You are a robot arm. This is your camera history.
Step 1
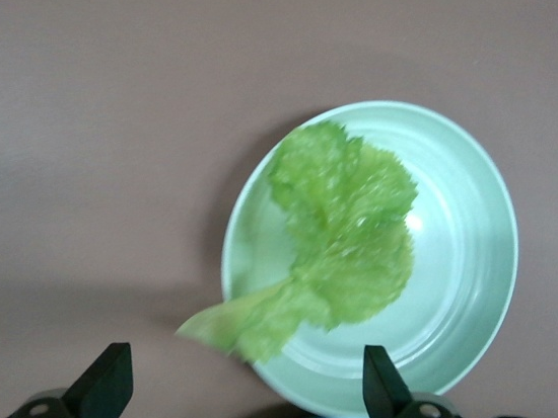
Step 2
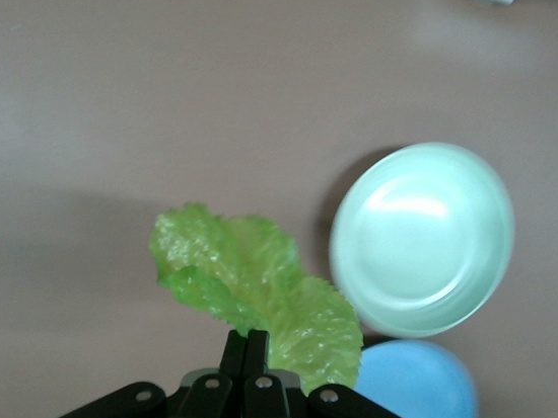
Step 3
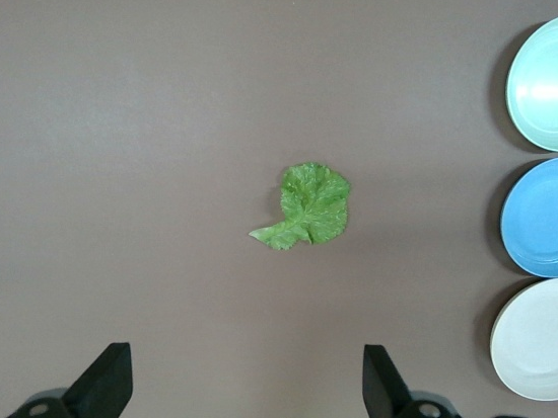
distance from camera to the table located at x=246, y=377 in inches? about 26.3 inches
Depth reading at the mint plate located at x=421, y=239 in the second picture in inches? about 16.2 inches
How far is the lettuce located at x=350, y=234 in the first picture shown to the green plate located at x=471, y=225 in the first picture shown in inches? about 3.6 inches
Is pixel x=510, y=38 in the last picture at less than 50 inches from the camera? yes
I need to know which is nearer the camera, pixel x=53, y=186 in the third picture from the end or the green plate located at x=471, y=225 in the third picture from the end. pixel x=53, y=186 in the third picture from the end
